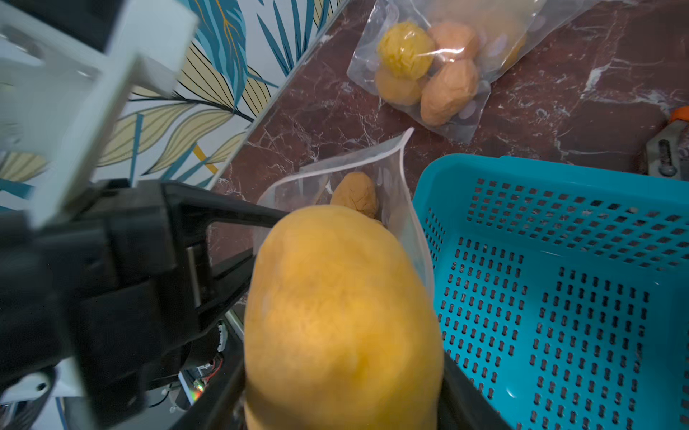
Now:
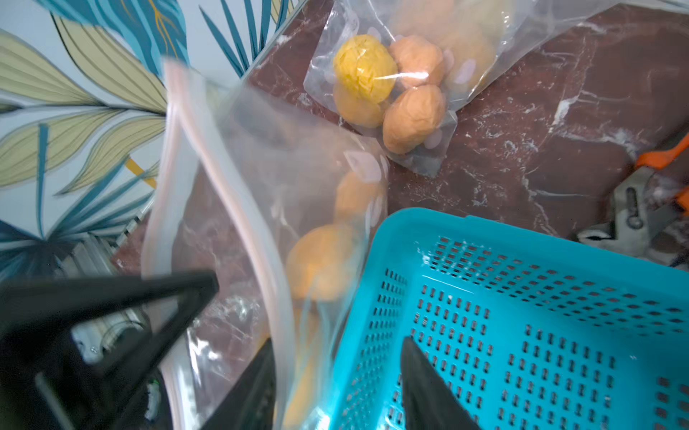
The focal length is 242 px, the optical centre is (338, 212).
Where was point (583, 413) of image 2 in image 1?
[617, 341]
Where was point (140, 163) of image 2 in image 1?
[204, 151]
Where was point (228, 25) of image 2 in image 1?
[278, 30]
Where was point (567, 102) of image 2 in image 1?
[599, 70]
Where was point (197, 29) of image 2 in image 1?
[254, 34]
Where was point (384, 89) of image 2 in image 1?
[424, 64]
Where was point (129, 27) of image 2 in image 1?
[205, 34]
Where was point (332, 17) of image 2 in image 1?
[375, 11]
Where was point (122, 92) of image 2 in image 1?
[196, 88]
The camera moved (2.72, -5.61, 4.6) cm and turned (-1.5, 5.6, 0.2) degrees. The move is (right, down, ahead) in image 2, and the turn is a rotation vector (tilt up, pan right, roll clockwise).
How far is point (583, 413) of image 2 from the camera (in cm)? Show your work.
In image 1: (617, 341)
Lens distortion: small, but non-square pixels can throw off triangulation
Depth by eye ≈ 21.0 cm
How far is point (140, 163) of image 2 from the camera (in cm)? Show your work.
In image 1: (204, 151)
Lens distortion: small
Without the rotation = (204, 151) rotated by (1.5, -5.6, -0.2) degrees = (170, 141)
Disparity in x = 170 − 140 = 30 px
Pixels from centre = 170 − 338 = -168 px
Depth = (focal length × move right − pixels from centre × move ahead) ÷ disparity = (242 × 2.72 − (-168) × 4.6) ÷ 30 = (658.24 − (-772.8)) ÷ 30 = 1431.04 ÷ 30 = 47.7 cm
